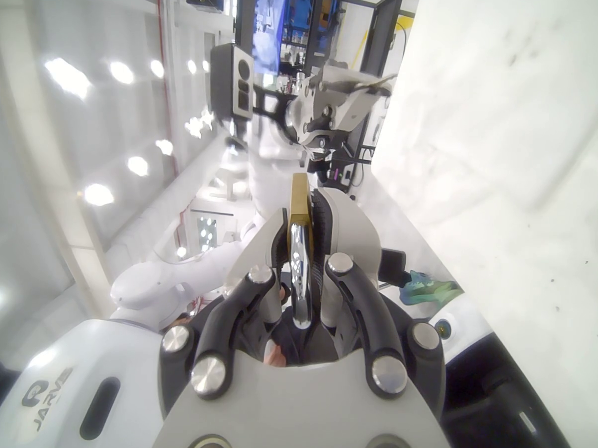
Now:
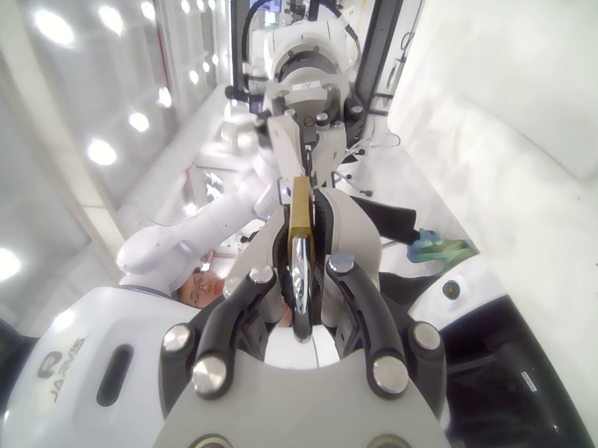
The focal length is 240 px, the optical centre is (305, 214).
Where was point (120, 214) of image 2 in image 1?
[108, 255]
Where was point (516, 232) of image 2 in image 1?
[484, 257]
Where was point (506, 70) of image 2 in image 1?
[463, 123]
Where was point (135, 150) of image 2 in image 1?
[131, 193]
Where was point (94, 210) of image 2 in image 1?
[81, 251]
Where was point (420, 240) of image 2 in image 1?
[412, 281]
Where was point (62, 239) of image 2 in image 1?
[45, 280]
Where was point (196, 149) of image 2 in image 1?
[192, 193]
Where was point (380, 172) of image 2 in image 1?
[370, 216]
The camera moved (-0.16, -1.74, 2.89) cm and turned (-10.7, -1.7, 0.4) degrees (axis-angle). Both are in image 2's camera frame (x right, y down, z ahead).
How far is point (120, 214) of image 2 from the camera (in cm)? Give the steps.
Same point in image 1: (108, 255)
Lens distortion: too large to triangulate
Depth by eye: about 426.6 cm
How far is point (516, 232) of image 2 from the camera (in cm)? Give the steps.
Same point in image 1: (484, 257)
Lens distortion: too large to triangulate
Depth by eye: about 21.5 cm
